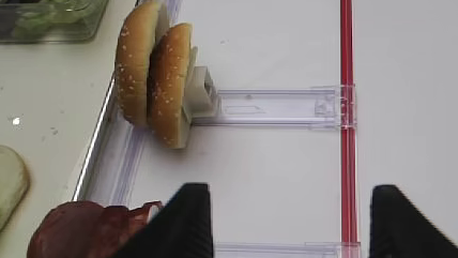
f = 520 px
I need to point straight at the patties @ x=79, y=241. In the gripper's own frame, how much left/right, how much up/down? left 12.0 cm, down 12.2 cm
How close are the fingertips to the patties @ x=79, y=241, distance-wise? 22.6 cm
